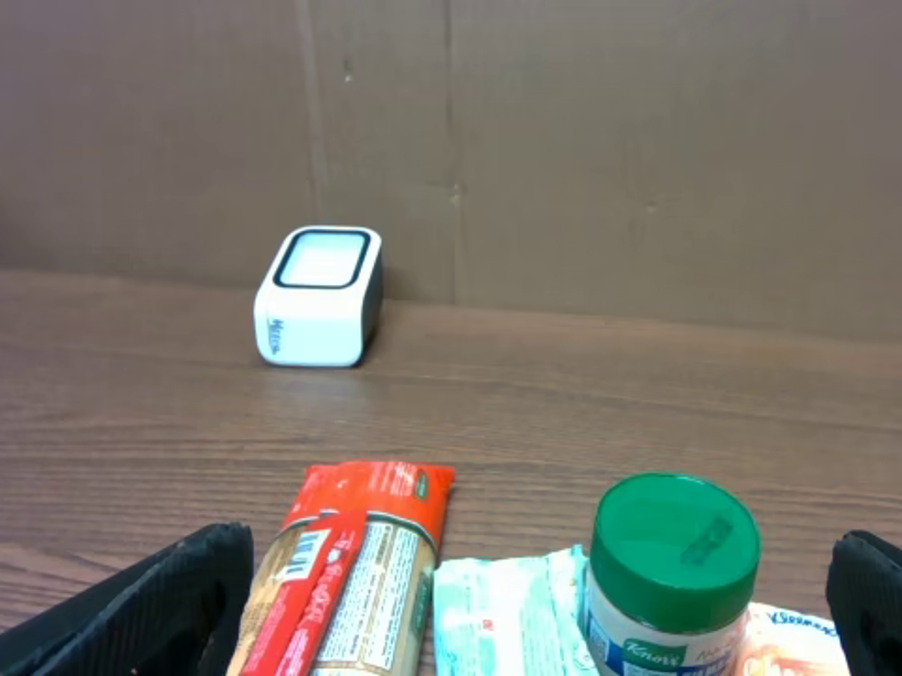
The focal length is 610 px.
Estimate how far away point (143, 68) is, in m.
0.599
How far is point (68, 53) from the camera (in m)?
0.605
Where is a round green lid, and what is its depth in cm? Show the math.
Pixel: (677, 543)
Edge pixels: (592, 541), (756, 565)
Span in the image = sqrt((756 - 592)**2 + (565 - 541)**2) = 166 px
Actual span ~ 6.1 cm
Depth = focal length * actual span / span in the image = 610 * 6.1 / 166 = 22.4 cm
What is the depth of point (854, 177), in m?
0.538
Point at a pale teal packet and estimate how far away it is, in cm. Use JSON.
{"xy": [504, 613], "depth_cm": 27.2}
